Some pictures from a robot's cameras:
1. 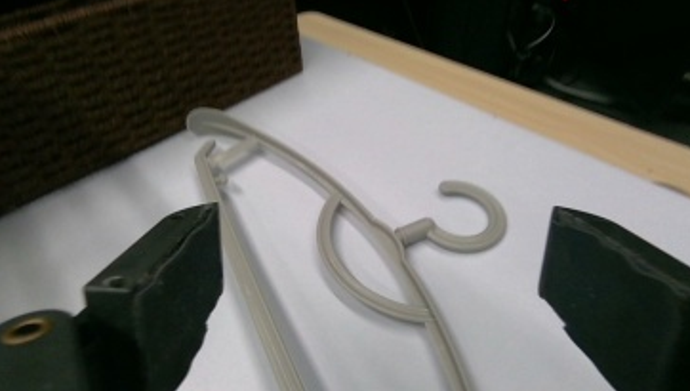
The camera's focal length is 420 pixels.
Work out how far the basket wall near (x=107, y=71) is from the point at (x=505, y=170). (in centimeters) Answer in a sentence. The vector from the basket wall near (x=107, y=71) to the point at (x=505, y=170) has a length of 33.3 centimeters.
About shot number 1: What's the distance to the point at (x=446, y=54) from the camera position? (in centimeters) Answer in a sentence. Relative to the camera, the point at (x=446, y=54) sits at a depth of 153.3 centimeters.
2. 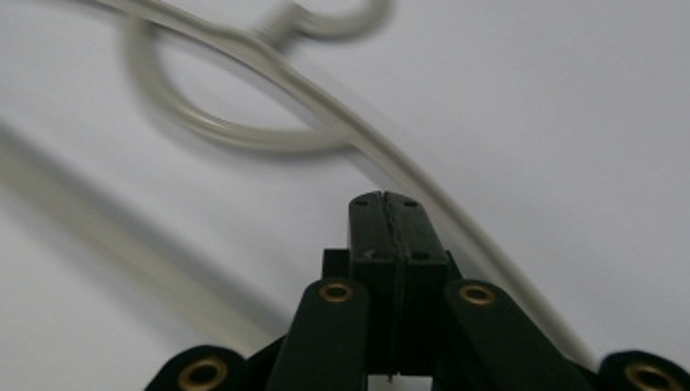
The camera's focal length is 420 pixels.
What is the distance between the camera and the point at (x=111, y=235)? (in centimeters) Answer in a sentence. Looking through the camera, the point at (x=111, y=235) is about 15.0 centimeters away.
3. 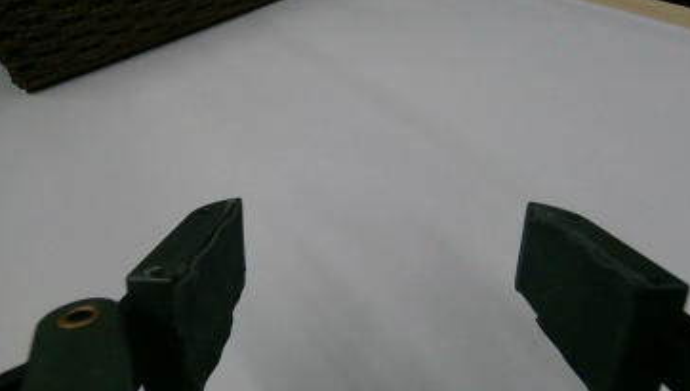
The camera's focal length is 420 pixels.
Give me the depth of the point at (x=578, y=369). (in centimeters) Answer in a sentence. The depth of the point at (x=578, y=369) is 8.1 centimeters.
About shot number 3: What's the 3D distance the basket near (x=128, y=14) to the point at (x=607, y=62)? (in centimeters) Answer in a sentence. From the basket near (x=128, y=14) to the point at (x=607, y=62) it is 38.8 centimeters.
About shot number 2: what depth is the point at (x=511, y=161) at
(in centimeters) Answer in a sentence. Along the camera's viewing axis, the point at (x=511, y=161) is 17.4 centimeters out.
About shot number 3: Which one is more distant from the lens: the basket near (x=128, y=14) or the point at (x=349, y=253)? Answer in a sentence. Depth comparison of the basket near (x=128, y=14) and the point at (x=349, y=253): the farther is the basket near (x=128, y=14).
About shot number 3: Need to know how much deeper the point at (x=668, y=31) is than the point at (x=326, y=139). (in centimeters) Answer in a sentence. The depth offset of the point at (x=668, y=31) relative to the point at (x=326, y=139) is 7.0 centimeters.
